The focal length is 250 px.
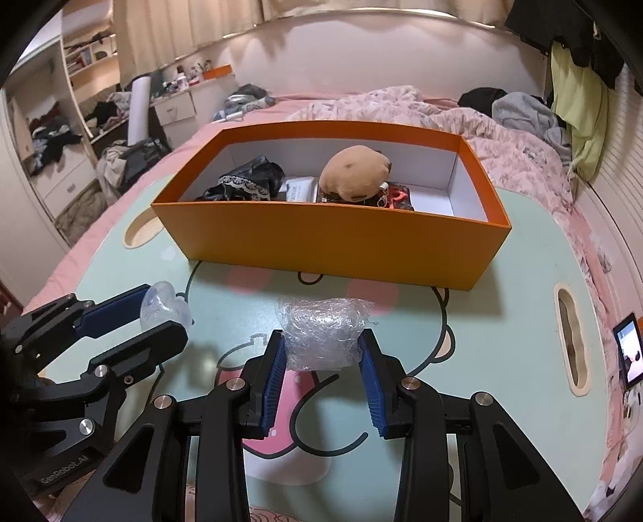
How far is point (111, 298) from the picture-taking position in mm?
106

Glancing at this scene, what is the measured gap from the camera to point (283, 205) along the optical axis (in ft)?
0.415

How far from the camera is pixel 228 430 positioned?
0.184 ft

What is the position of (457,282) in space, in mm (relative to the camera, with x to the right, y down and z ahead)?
(95, 6, 155)

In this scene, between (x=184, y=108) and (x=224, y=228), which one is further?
(x=184, y=108)

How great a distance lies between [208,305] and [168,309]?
0.189 feet

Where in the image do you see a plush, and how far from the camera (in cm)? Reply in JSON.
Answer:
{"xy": [356, 173], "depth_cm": 16.7}

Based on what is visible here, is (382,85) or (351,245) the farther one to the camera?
(382,85)

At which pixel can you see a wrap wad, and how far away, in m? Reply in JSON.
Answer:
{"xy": [324, 335], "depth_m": 0.102}

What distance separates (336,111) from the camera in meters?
0.789

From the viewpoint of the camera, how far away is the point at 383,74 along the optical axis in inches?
38.33

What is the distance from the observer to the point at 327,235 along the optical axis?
141 mm

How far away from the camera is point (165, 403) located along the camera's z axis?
0.062 meters

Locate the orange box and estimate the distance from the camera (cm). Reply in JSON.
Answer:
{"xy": [330, 241], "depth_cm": 14.6}

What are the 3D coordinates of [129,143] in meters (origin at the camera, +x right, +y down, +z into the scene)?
(-1.300, -0.885, 1.127)

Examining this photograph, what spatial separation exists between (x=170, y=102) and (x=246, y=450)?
5.603 ft

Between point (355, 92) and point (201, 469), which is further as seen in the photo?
point (355, 92)

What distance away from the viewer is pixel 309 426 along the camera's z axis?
0.393 feet

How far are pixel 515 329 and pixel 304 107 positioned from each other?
1.367m

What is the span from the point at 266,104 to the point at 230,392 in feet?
5.088
